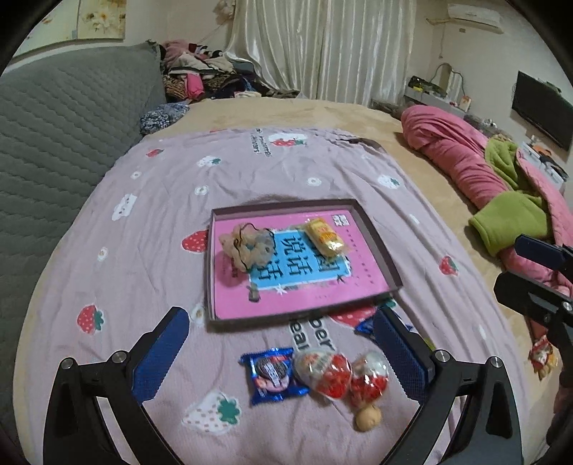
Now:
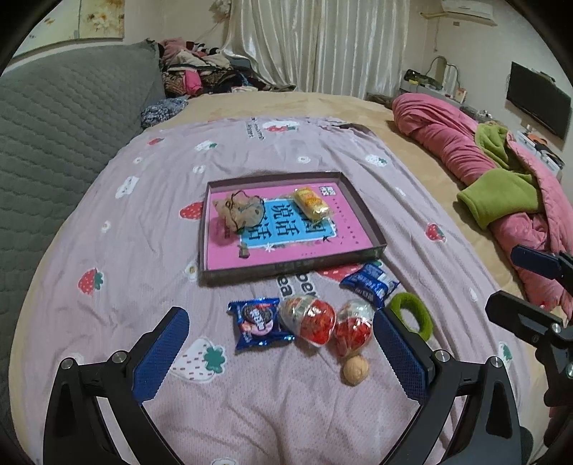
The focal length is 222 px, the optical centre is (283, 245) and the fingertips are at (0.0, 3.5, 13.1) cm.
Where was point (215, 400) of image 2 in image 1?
[231, 449]
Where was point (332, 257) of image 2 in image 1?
[348, 302]
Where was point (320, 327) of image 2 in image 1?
[337, 384]
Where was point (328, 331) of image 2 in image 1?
[344, 386]
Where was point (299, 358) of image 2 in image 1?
[313, 409]
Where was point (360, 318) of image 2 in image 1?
[376, 374]
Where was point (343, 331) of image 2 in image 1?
[359, 386]
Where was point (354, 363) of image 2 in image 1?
[367, 414]
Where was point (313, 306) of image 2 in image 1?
[330, 364]
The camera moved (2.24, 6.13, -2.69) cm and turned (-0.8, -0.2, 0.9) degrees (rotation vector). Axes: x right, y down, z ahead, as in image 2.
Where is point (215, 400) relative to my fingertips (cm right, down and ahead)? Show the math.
Same point in image 1: (231, 449)
Lens distortion: too large to triangulate
Depth ≈ 20.4 cm
Right of the camera ≈ -7.9 cm
Down from the camera ≈ 18.1 cm
Offset = (right, down, depth) - fingertips = (-7.9, 18.1, 20.4) - (0.0, 3.5, 13.1) = (-7.9, 14.6, 7.3) cm
Would closing now pinch that exact spot? no
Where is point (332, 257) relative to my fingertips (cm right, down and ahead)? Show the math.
Same point in image 1: (348, 302)
Lens distortion: too large to triangulate
Depth ≈ 33.6 cm
Right of the camera ≈ 7.6 cm
Down from the camera ≈ 1.8 cm
Offset = (right, down, depth) - fingertips = (7.6, 1.8, 33.6) - (0.0, 3.5, 13.1) = (7.6, -1.7, 20.5) cm
Would closing now pinch that exact spot? no
